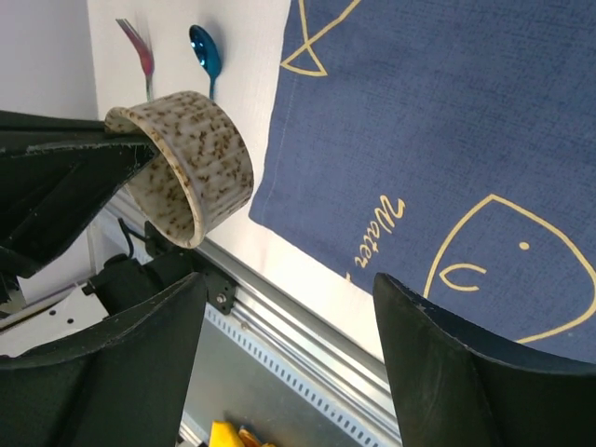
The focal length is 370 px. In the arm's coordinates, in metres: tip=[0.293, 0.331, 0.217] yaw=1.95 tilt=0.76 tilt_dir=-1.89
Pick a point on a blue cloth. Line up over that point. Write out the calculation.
Blue cloth: pixel (431, 158)
Going straight down, the gripper lands at: (434, 173)
Gap right in the picture ≈ -0.004 m
Gap up in the picture ≈ 0.012 m
Picture right, in the arm's axes = (cos(yaw), sin(yaw)) = (cos(1.95), sin(1.95)) = (-0.370, 0.929)
Picture up, in the arm's axes = (-sin(yaw), cos(yaw)) = (-0.929, -0.370)
Move = gap right · picture right + gap up · picture up = -0.004 · (-0.370, 0.929) + 0.012 · (-0.929, -0.370) = (-0.010, -0.008) m
Target = tip + move = (0.293, 0.331) + (-0.010, -0.008) = (0.283, 0.323) m
Length of the move = √((-0.010)² + (-0.008)²) = 0.013 m
Lined up before the move (within 0.02 m)? 0.013 < 0.02, so yes
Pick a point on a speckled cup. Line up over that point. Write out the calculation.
Speckled cup: pixel (199, 182)
Going straight down, the gripper lands at: (434, 173)
Gap right in the picture ≈ -0.042 m
Gap up in the picture ≈ 0.033 m (measured parallel to the ground, though from here the point appears below the landing spot)
Picture right, in the arm's axes = (cos(yaw), sin(yaw)) = (cos(1.95), sin(1.95)) = (-0.370, 0.929)
Picture up, in the arm's axes = (-sin(yaw), cos(yaw)) = (-0.929, -0.370)
Move = gap right · picture right + gap up · picture up = -0.042 · (-0.370, 0.929) + 0.033 · (-0.929, -0.370) = (-0.015, -0.051) m
Target = tip + move = (0.293, 0.331) + (-0.015, -0.051) = (0.278, 0.280) m
Length of the move = √((-0.015)² + (-0.051)²) = 0.053 m
Lined up before the move (within 0.02 m)? 0.053 ≥ 0.02, so no
